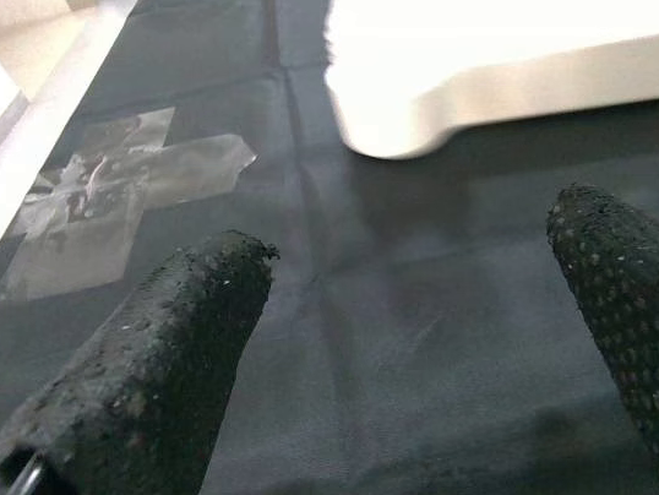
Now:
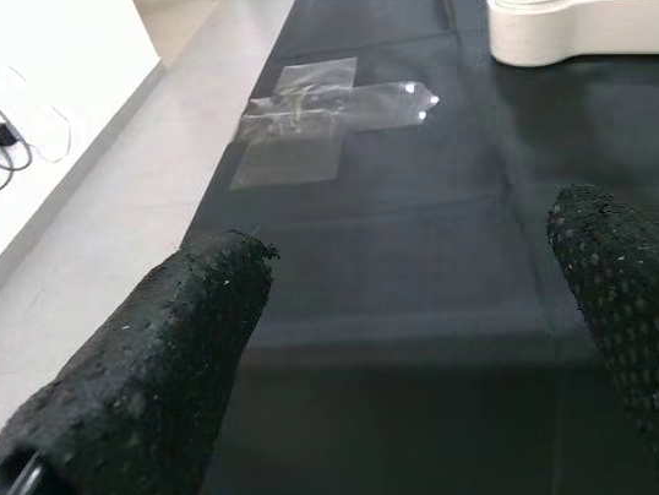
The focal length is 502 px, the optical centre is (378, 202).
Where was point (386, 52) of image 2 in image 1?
[207, 98]
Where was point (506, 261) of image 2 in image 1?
[307, 377]
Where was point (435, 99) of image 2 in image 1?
[252, 157]
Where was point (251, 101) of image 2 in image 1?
[41, 175]
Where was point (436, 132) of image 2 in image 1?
[248, 202]
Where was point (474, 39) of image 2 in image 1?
[304, 77]
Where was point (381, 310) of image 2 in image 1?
hidden
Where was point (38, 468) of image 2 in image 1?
on the gripper
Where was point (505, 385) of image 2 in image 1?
out of view
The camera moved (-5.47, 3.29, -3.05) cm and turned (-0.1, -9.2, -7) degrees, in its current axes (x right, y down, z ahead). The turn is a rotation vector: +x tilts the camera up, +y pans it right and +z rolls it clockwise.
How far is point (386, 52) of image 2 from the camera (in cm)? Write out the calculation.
Match in image 1: (207, 98)
Lens distortion: small
Corrected for the turn = (207, 98) rotated by (0.1, 9.2, 7) degrees = (306, 87)
Shift in x = 306 - 386 = -80 px
Pixels from centre = 306 - 378 = -72 px
Depth = (focal length × move right - pixels from centre × move ahead) / shift = (502 × (-5.47) - (-72) × (-3.05)) / (-80) = (-2745.94 - 219.6) / (-80) = -2965.54 / (-80) = 37.1 cm
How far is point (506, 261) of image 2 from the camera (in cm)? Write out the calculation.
Match in image 1: (307, 377)
Lens distortion: small
Corrected for the turn = (307, 377) rotated by (0.1, 9.2, 7) degrees = (367, 369)
Shift in x = 367 - 506 = -139 px
Pixels from centre = 367 - 378 = -11 px
Depth = (focal length × move right - pixels from centre × move ahead) / shift = (502 × (-5.47) - (-11) × (-3.05)) / (-139) = (-2745.94 - 33.55) / (-139) = -2779.49 / (-139) = 20.0 cm
